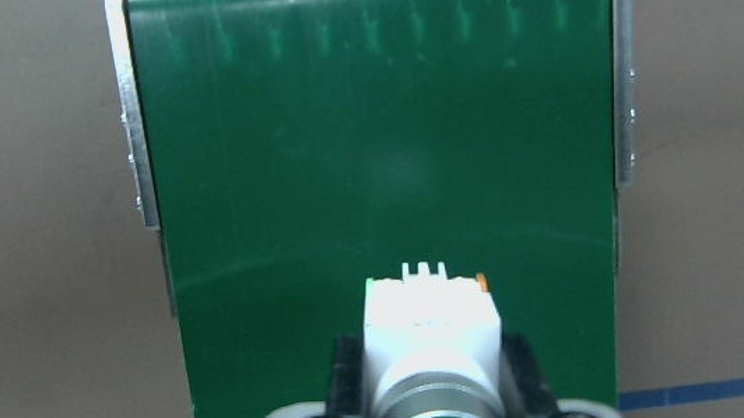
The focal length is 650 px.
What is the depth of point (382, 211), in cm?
21.3
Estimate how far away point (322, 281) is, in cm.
21.7
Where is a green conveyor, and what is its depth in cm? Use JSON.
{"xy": [354, 119], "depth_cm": 20.7}
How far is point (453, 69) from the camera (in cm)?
20.5
